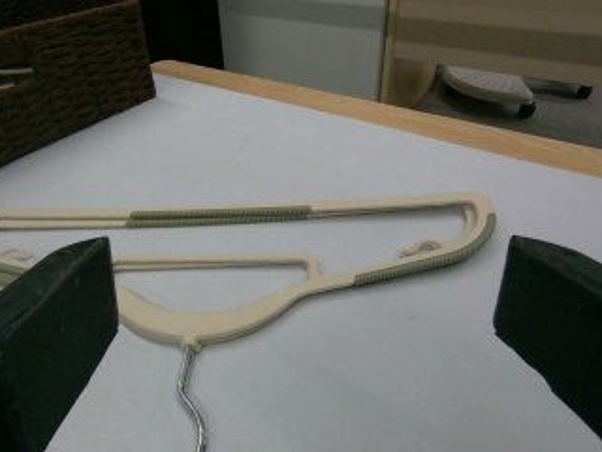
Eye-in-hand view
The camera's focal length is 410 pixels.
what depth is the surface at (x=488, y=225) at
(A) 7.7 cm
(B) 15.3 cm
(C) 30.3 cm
C
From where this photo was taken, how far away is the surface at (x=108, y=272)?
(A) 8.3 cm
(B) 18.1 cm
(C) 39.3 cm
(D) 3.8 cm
A
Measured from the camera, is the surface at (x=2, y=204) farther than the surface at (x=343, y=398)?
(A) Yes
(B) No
A
